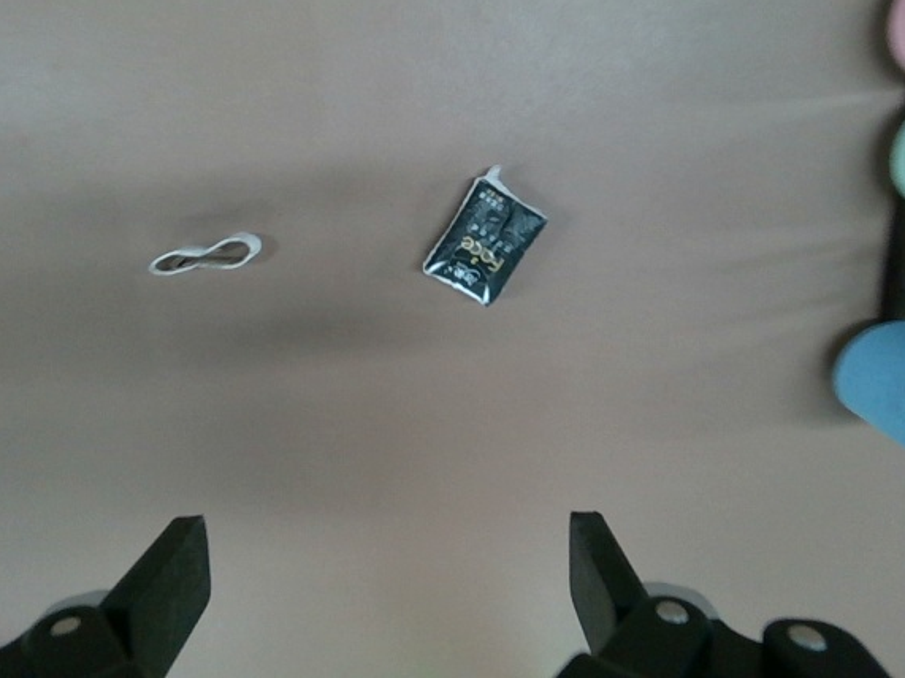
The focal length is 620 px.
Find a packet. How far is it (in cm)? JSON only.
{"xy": [485, 239], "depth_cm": 40.7}
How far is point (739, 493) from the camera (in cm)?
49.0
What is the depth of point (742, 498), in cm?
49.2
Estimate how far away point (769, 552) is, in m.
0.507
